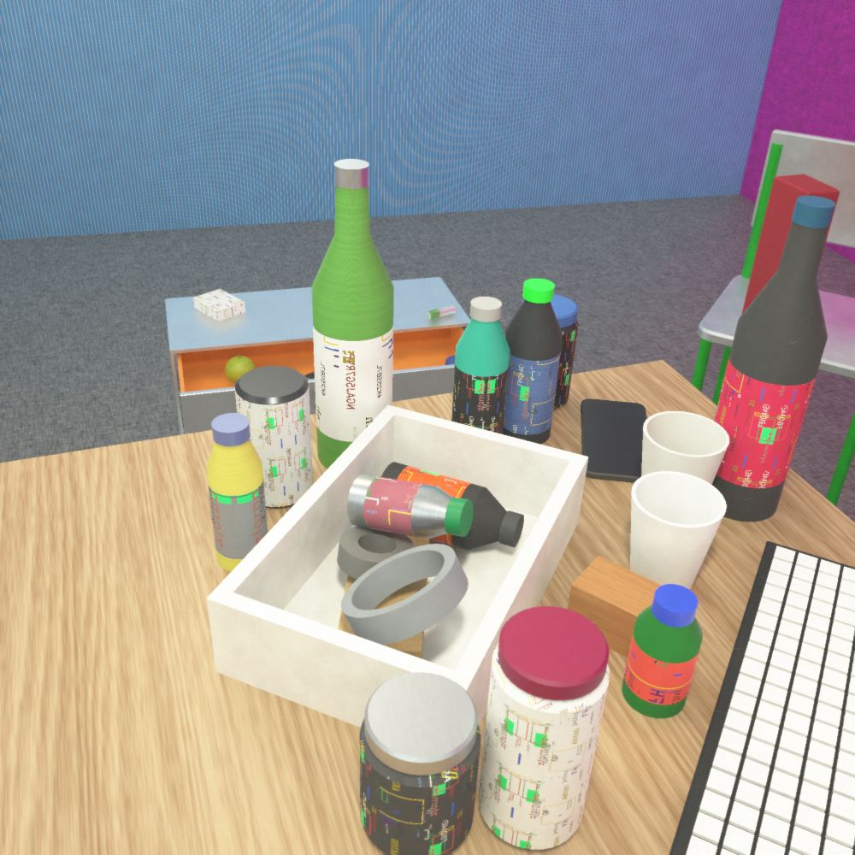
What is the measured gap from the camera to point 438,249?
385.5cm

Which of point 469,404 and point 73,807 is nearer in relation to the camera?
point 73,807

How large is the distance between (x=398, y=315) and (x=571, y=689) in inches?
67.21

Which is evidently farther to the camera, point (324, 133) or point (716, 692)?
point (324, 133)

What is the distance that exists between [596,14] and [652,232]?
0.944 meters

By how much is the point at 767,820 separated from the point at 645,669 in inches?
4.81

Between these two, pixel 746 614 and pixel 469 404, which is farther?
pixel 469 404

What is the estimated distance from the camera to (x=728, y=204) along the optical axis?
4460mm

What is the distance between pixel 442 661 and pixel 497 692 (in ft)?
0.608

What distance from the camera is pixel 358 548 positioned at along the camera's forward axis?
749mm

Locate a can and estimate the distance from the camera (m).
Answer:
(279, 430), 0.828 m

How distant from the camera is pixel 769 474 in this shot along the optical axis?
0.857 meters

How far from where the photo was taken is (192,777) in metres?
0.627

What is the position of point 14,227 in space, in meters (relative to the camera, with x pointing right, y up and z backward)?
(-1.675, 0.812, -3.764)

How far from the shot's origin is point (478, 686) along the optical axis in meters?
0.635

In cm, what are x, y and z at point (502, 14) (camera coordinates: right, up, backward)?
(30.9, 170.4, -383.6)

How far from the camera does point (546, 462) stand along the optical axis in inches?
33.14

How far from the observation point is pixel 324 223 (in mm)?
4062
